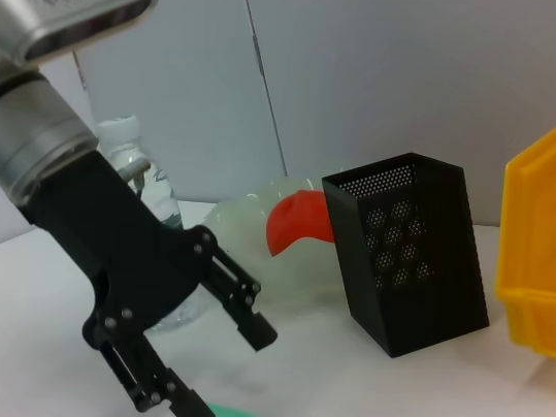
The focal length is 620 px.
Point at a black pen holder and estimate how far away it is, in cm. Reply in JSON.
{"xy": [407, 252], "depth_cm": 39.3}
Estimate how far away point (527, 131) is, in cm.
52.3
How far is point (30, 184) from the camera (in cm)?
32.1
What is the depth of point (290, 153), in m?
0.735
